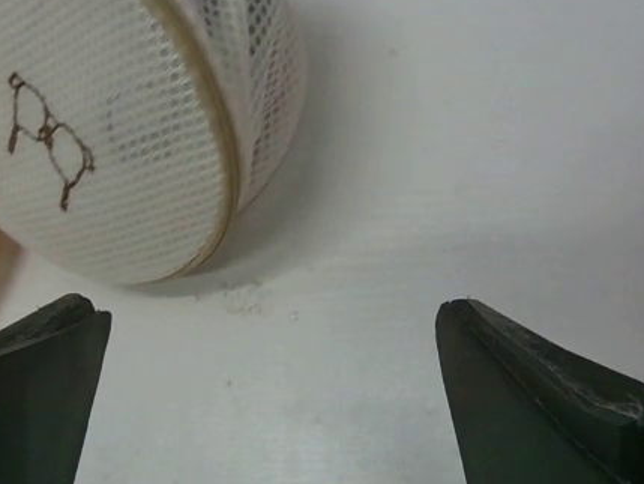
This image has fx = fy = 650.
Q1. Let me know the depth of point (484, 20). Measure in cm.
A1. Roughly 29.3 centimetres.

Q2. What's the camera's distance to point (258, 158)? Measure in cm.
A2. Roughly 25.5 centimetres.

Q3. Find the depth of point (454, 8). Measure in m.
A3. Roughly 0.302 metres.

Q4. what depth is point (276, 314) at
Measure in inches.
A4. Roughly 11.0 inches.

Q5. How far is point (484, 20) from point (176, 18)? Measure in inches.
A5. Roughly 5.9 inches.

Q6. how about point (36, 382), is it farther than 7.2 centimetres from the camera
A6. Yes.

